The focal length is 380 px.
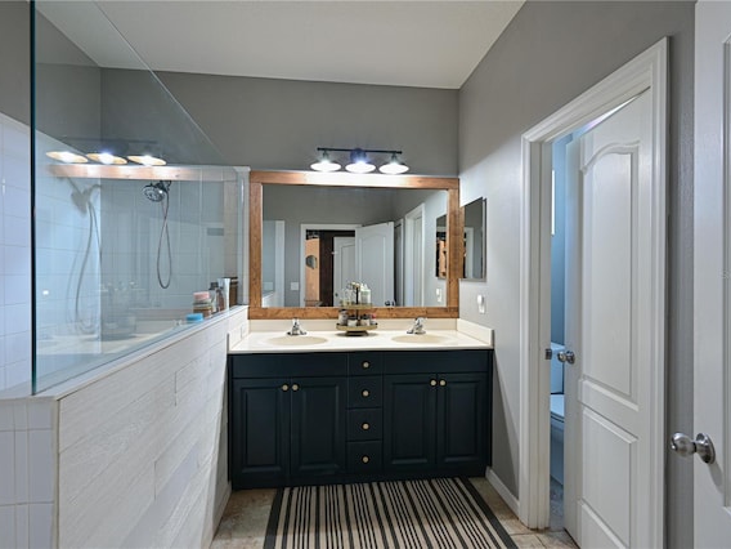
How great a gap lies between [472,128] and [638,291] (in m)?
1.71

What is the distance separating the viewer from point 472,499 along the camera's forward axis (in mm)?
2195

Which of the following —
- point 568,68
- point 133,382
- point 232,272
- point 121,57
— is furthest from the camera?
point 232,272

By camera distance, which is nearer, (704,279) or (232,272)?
(704,279)

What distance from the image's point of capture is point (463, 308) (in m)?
2.81

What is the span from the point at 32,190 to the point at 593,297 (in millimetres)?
1968

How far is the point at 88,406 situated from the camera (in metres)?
0.88

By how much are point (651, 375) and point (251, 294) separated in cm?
233

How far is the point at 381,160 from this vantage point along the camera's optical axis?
288cm

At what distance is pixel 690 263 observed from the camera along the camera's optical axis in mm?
1076

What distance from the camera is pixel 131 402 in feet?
3.57

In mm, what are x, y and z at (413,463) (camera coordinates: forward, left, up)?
(2346, -294, -1165)

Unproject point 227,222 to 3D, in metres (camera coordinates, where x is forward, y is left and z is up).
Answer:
(2.51, 0.93, 0.35)

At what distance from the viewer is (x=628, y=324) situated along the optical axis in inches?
56.6

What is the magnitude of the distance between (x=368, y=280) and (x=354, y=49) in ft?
5.07

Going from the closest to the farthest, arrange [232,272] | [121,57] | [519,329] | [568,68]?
[121,57] → [568,68] → [519,329] → [232,272]

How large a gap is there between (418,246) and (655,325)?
1853 millimetres

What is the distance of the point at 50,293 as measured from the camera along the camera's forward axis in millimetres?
954

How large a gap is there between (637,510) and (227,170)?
2.73m

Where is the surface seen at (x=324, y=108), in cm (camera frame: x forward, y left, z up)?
(278, 30, 122)

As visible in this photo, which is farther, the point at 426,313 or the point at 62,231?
the point at 426,313

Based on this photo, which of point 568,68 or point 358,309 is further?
point 358,309

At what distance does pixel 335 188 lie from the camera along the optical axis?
9.43 ft
